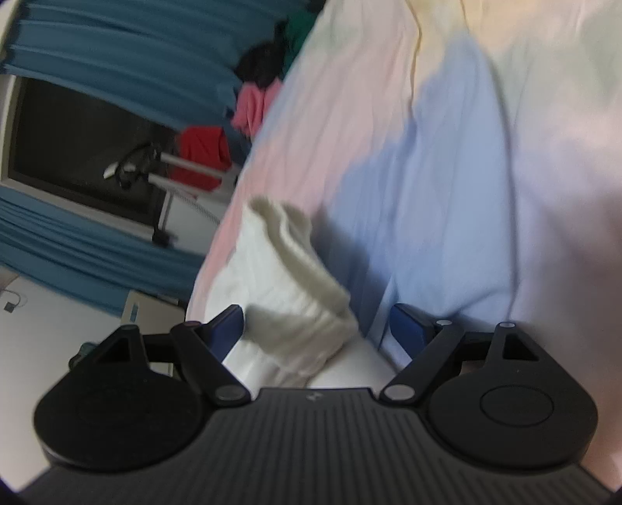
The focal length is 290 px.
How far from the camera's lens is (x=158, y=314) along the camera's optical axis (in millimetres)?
1443

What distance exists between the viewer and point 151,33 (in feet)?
3.310

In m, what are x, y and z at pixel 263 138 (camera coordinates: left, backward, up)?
(0.105, -0.518, 0.211)

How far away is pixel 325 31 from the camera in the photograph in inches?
16.24

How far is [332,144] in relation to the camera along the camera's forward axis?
282 mm

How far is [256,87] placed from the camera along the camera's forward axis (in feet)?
3.903

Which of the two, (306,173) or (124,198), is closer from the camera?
(306,173)

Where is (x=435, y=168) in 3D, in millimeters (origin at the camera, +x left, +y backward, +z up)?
(-71, -162, 49)

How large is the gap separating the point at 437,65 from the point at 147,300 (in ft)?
5.691

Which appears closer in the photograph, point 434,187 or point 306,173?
point 434,187

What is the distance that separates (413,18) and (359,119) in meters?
0.128

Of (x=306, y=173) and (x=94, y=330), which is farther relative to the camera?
(x=94, y=330)

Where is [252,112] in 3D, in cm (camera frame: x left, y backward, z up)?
(30.4, -120.4, 62.7)

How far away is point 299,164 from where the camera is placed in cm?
34.4

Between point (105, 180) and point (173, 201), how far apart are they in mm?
577

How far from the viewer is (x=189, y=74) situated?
3.996 feet

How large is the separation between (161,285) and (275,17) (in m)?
1.915

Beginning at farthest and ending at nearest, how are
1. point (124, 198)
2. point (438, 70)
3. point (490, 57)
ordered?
point (124, 198) > point (438, 70) > point (490, 57)

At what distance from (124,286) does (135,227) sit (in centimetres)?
49.3

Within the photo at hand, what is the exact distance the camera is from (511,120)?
11.7cm

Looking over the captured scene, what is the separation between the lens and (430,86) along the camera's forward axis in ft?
0.595

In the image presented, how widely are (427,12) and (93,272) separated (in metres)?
2.393

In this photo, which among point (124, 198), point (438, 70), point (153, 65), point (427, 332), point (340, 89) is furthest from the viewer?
point (124, 198)
